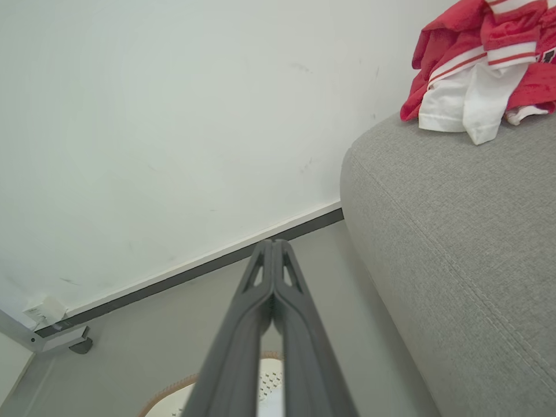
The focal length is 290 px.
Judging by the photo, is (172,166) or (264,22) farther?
(172,166)

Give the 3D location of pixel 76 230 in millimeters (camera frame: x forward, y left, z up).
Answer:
(793, 581, -61)

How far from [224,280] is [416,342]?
0.653 meters

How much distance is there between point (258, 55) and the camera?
0.625m

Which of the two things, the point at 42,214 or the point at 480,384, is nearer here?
the point at 480,384

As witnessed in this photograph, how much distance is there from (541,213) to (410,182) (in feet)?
0.421

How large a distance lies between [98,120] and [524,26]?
0.755 meters

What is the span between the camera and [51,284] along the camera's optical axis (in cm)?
88.3

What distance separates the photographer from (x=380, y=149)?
401mm

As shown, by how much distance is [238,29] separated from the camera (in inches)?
23.53

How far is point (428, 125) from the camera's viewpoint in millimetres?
344

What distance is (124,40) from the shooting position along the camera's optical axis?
586mm

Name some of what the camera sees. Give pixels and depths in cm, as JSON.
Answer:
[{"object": "light-grey seat", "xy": [514, 231], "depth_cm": 21.1}]

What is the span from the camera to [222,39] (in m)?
0.603

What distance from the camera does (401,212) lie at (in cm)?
31.0

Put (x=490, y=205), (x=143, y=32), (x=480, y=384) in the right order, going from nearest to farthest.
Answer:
1. (x=480, y=384)
2. (x=490, y=205)
3. (x=143, y=32)

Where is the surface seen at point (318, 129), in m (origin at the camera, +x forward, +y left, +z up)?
(0.718, -0.100, 0.196)

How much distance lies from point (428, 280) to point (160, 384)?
674 millimetres
